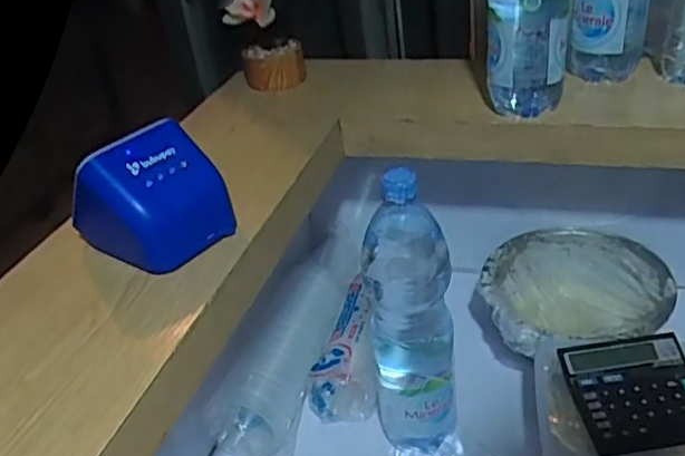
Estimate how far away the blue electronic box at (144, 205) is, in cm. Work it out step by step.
Opposite edges: (86, 241), (213, 163)
Actual size ≈ 12.8 cm
Apparent size = √((213 − 86)² + (241 − 163)²) = 149 px
Focal length ≈ 650 px
Distance from the camera = focal length × actual size ÷ apparent size = 650 × 12.8 ÷ 149 = 55.8 cm
